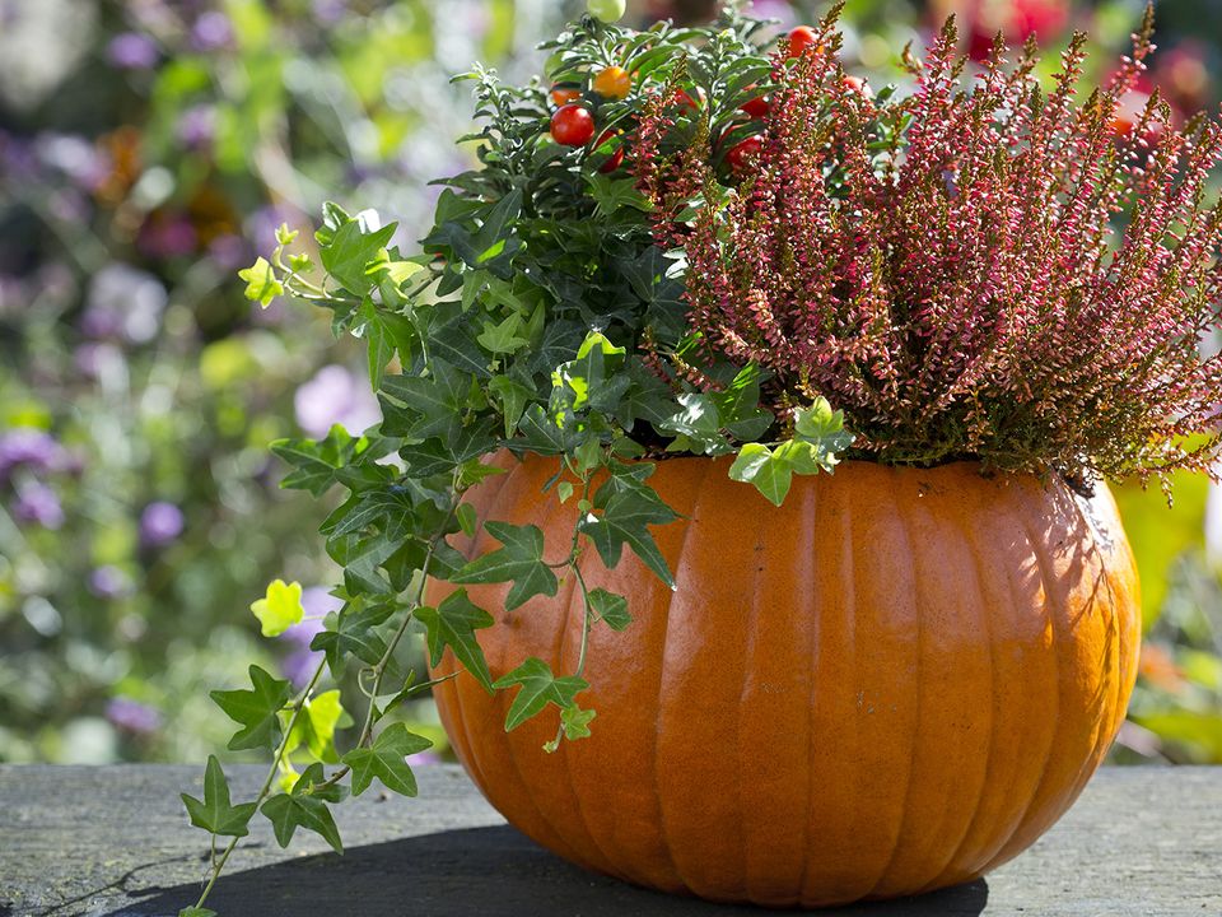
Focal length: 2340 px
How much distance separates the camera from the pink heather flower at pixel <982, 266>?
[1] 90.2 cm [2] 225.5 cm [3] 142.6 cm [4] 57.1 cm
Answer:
1
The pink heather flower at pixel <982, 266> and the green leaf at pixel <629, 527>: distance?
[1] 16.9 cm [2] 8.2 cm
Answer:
1
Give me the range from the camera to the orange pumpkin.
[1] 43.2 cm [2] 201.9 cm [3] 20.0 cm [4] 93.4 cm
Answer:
4
